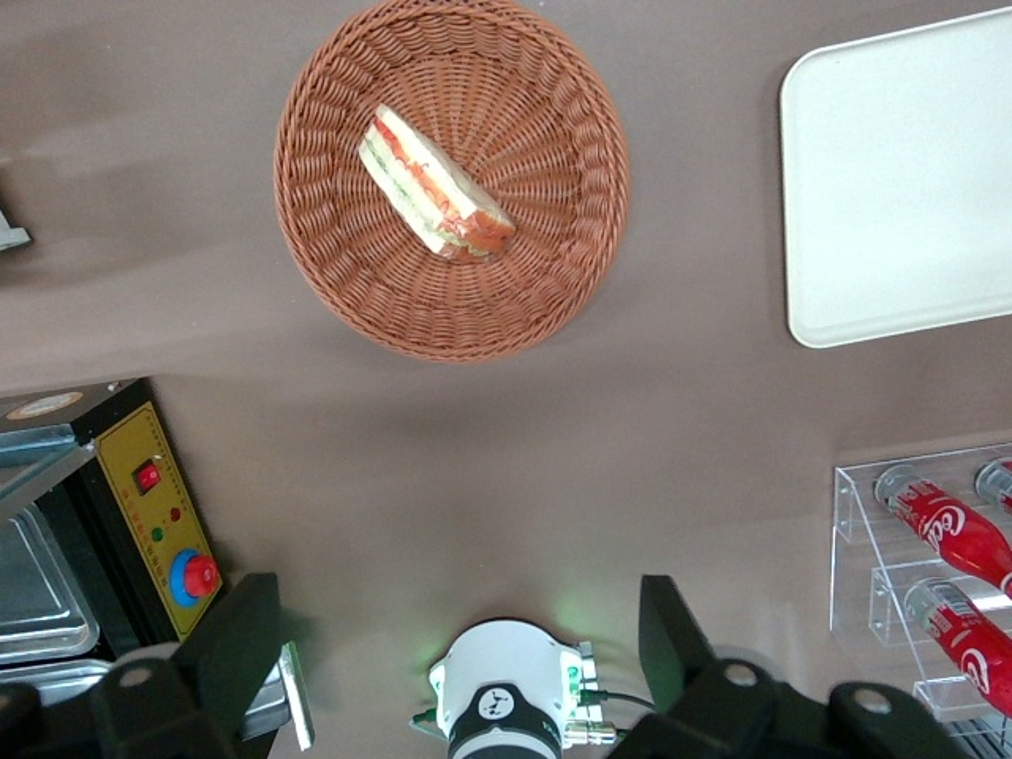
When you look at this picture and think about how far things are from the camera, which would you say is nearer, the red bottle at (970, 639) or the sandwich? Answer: The sandwich.
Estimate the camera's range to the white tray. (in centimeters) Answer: 53.9 centimeters.
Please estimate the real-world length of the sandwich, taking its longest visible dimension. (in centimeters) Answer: 14.0 centimeters.
